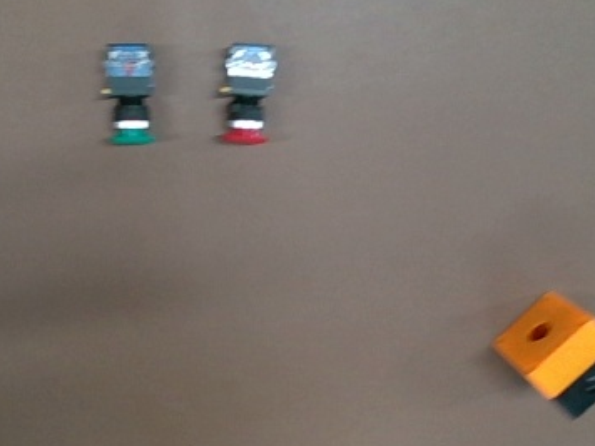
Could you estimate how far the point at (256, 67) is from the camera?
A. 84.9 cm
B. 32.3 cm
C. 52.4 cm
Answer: C
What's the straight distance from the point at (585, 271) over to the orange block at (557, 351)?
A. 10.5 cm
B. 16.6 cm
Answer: A
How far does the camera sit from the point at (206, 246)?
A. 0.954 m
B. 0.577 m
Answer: B
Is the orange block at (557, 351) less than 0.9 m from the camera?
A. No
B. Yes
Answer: B
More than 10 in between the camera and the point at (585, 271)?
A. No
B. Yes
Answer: B
